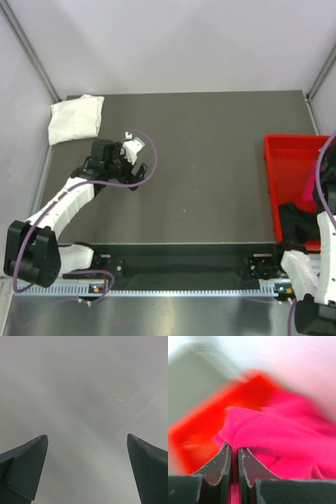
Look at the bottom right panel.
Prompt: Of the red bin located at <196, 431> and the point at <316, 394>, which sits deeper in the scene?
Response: the red bin located at <196, 431>

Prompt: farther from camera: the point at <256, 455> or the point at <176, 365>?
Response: the point at <176, 365>

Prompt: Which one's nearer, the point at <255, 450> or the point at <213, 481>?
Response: the point at <213, 481>

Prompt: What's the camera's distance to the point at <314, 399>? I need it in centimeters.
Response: about 36.9 centimeters

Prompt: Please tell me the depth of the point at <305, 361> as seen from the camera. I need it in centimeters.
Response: about 31.2 centimeters

